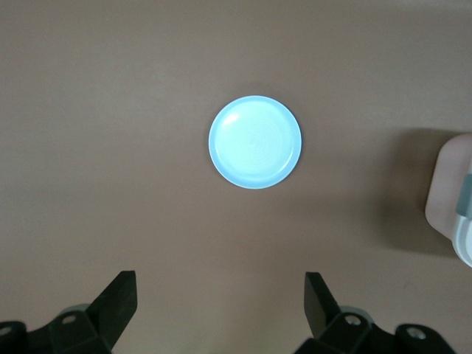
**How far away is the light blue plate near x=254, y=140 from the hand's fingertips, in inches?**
about 17.5 in

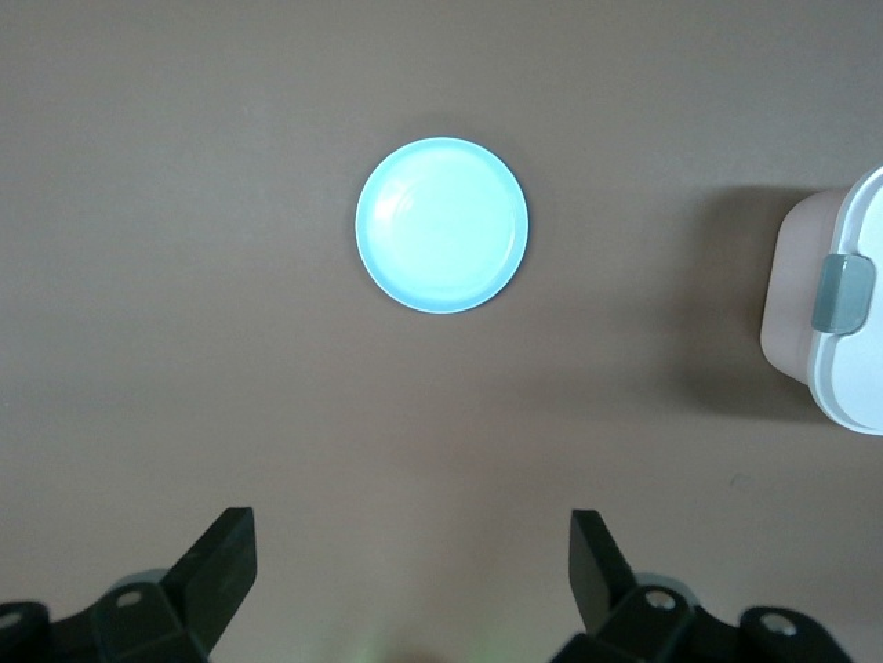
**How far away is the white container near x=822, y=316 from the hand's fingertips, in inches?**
about 17.2 in

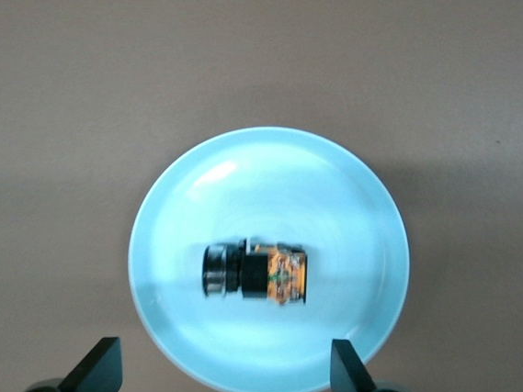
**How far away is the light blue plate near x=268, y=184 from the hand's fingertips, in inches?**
about 4.6 in

